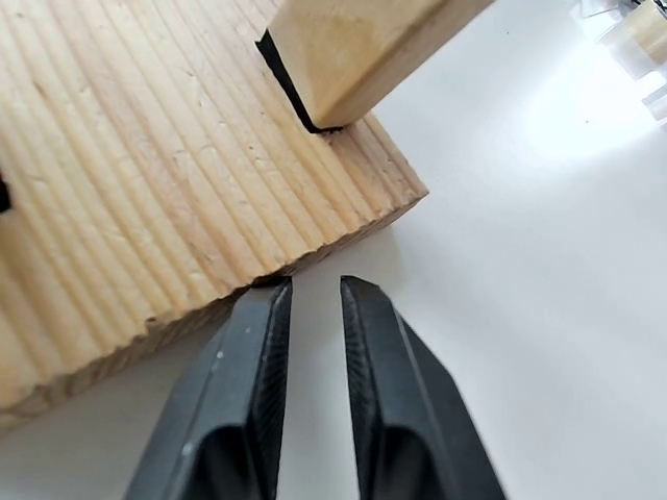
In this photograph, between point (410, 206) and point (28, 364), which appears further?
point (410, 206)

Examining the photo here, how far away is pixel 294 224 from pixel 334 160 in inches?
1.14

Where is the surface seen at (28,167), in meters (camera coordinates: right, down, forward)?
(-0.067, -0.023, 0.071)

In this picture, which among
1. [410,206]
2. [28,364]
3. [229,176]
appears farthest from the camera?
[410,206]

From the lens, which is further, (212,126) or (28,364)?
(212,126)

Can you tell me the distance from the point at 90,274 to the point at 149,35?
7.3 cm

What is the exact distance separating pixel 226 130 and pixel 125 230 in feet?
0.13

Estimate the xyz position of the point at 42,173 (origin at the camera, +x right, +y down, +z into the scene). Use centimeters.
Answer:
(-6.4, -2.1, 7.1)

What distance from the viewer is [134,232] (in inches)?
2.95

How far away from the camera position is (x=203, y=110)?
9.2 cm

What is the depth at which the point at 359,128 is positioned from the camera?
0.373 feet

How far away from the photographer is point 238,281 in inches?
3.16

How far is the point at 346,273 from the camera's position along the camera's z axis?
4.63 inches

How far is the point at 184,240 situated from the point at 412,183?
0.268 feet

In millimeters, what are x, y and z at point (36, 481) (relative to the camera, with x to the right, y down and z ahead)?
(-65, 48, 69)

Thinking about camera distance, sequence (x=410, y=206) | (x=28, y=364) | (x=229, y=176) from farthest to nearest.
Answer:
(x=410, y=206)
(x=229, y=176)
(x=28, y=364)

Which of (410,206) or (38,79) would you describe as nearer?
(38,79)

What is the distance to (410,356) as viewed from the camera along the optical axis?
0.06 metres

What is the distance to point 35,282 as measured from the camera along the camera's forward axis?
6.5cm

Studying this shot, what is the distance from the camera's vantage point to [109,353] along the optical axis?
0.07 m

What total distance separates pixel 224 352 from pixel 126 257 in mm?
33

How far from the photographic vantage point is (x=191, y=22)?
10.0 cm

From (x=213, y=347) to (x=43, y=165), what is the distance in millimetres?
58
